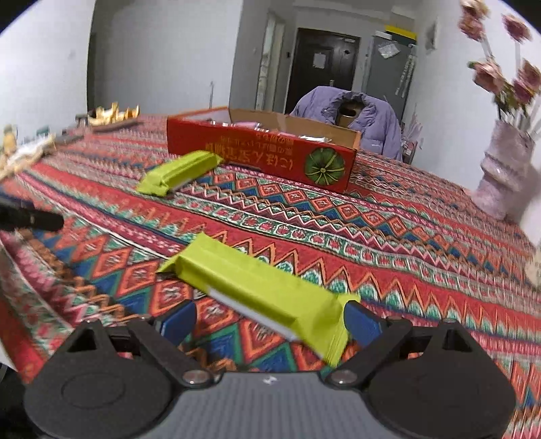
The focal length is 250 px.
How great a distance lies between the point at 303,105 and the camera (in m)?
1.217

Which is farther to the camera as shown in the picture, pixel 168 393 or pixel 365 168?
pixel 365 168

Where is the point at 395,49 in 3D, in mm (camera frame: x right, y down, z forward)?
(1414, -2236, 1963)

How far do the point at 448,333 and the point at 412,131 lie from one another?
2.419m

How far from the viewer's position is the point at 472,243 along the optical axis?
303mm

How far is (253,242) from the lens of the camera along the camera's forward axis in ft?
0.773

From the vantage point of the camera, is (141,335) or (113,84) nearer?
(141,335)

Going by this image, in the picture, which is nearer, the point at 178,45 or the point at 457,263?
the point at 457,263

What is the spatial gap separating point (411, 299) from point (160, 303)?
0.676 feet

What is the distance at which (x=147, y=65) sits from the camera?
250.4 centimetres

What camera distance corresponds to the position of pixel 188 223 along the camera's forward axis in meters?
0.248

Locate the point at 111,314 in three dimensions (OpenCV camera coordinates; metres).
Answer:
(-0.113, 0.049, 0.146)

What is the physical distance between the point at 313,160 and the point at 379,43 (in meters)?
2.988

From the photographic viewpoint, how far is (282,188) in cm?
34.3

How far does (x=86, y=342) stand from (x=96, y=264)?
0.142 meters

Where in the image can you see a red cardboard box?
(264, 152)

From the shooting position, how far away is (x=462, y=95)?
0.854 m

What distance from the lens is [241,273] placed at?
0.168m
